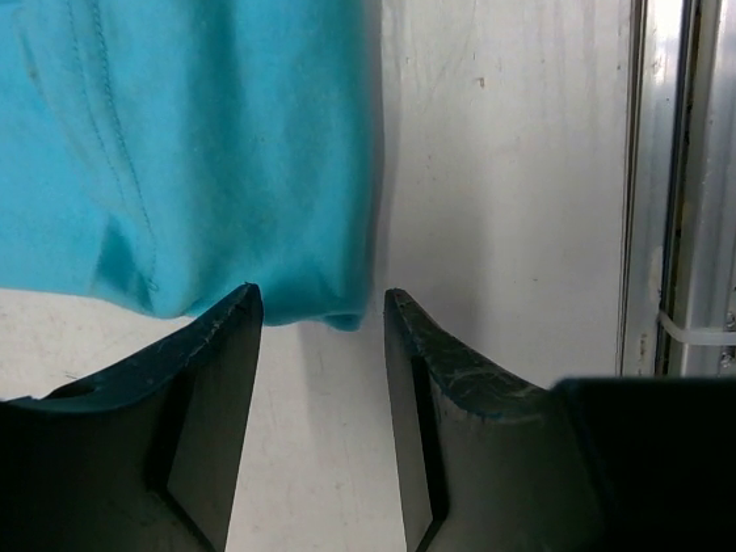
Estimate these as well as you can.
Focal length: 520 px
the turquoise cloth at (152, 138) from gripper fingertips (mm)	64
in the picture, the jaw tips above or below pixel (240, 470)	above
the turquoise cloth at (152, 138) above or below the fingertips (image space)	above
